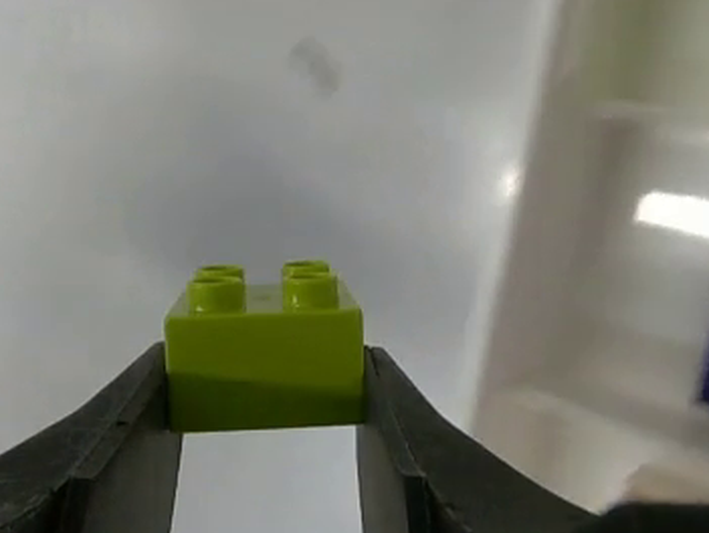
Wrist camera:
(1) Could you estimate how far the spot at pixel 499,475 is from the camera?
Solution: 8.8 centimetres
(2) Report the depth value at the spot at pixel 423,453.
Solution: 9.3 centimetres
(3) How far from the camera would you say the spot at pixel 114,437 is?
Solution: 9.6 centimetres
(4) Which of these is closer to the viewer: the spot at pixel 312,322 or the spot at pixel 613,390?
Solution: the spot at pixel 312,322
(5) Check: the spot at pixel 306,477 nearer than 80 centimetres to camera? Answer yes or no.
Solution: yes
